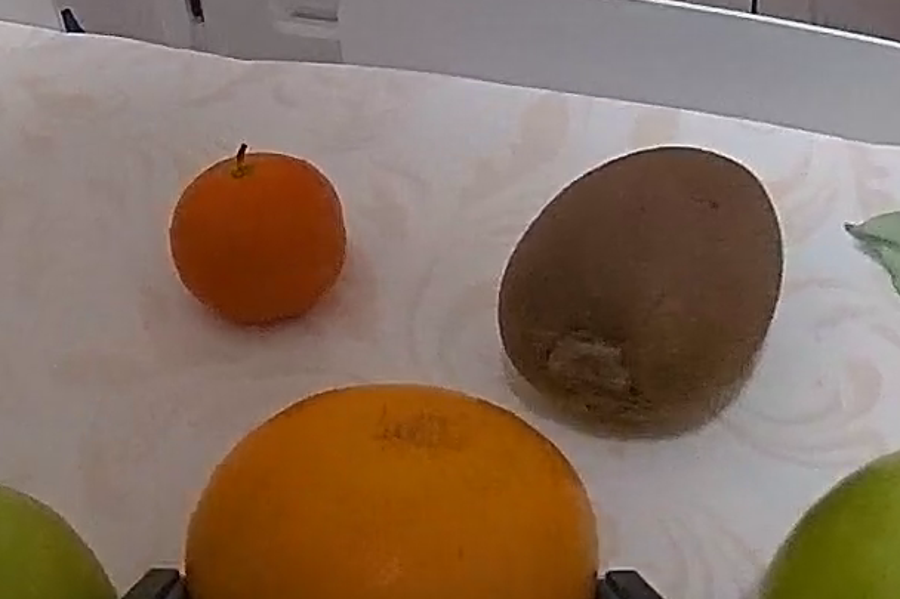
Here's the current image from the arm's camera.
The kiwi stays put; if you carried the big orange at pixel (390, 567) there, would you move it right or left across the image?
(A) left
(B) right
B
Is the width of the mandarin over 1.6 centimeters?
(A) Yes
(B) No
A
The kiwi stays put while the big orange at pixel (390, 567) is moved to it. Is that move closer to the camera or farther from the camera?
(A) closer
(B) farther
B
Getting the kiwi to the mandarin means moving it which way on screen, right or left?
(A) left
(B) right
A
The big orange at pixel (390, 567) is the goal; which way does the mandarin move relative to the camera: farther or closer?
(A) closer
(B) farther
A
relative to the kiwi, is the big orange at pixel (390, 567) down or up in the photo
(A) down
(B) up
A
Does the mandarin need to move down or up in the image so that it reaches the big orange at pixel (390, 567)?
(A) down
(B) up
A
